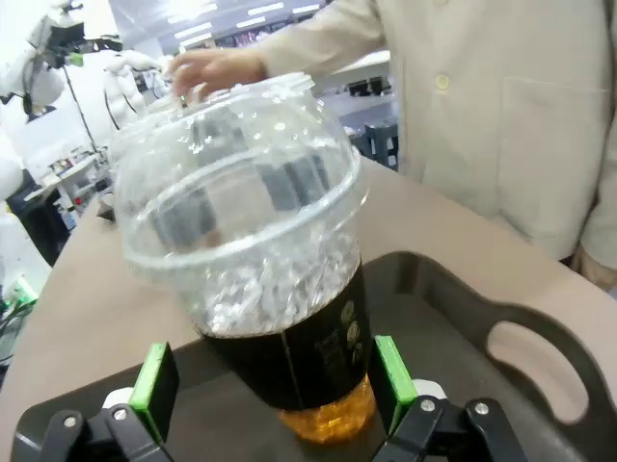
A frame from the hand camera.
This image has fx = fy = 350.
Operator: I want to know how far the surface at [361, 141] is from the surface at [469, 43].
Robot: 194.8 centimeters.
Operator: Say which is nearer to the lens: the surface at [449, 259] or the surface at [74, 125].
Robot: The surface at [449, 259].
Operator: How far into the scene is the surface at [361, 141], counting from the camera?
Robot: 220.4 centimeters.
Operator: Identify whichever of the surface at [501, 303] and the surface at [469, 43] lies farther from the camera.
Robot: The surface at [469, 43].
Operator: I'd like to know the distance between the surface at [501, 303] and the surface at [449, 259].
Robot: 9.6 centimeters.
